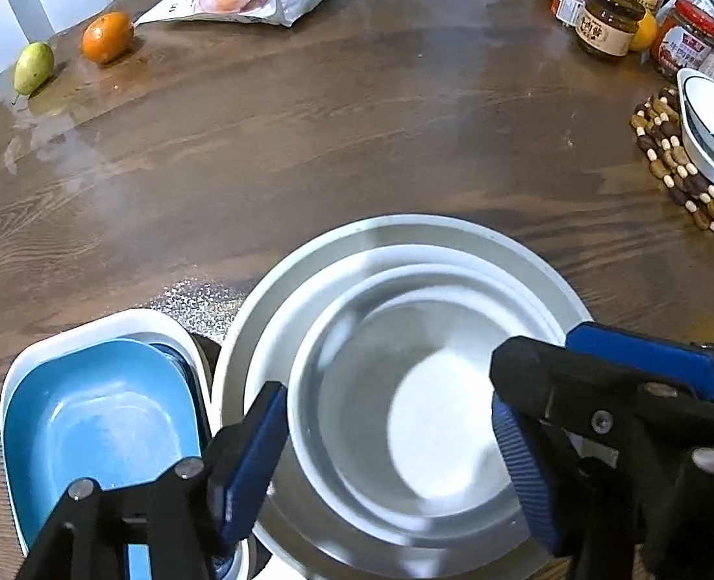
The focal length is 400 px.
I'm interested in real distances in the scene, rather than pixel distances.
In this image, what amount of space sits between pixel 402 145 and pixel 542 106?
0.124 m

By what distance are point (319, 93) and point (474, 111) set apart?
11.5cm

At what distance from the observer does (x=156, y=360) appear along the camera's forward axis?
6.38 inches

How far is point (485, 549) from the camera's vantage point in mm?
101

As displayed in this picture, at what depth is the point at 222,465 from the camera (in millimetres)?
79

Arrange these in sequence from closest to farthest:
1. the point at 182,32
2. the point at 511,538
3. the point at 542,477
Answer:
the point at 542,477
the point at 511,538
the point at 182,32

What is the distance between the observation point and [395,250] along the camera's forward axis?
147mm

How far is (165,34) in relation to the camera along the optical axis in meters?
0.338

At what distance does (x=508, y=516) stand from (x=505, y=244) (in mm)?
100

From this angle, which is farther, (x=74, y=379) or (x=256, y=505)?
(x=74, y=379)

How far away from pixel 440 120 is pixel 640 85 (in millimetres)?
238

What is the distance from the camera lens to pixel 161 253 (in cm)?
22.0

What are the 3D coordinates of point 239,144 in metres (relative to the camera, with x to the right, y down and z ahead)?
(-0.082, -0.099, 0.252)

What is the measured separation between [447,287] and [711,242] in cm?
24.3

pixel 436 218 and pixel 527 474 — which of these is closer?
pixel 527 474

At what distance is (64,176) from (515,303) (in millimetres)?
341

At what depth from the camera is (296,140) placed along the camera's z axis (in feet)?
0.819

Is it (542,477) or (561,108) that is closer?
(542,477)

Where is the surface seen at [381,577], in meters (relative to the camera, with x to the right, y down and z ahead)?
(0.005, 0.089, 0.100)

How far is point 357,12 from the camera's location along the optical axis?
1.069 ft

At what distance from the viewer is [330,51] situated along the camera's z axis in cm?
29.4

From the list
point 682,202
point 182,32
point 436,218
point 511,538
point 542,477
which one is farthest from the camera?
point 182,32

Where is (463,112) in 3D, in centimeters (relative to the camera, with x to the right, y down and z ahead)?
(7.4, -12.7, 25.7)
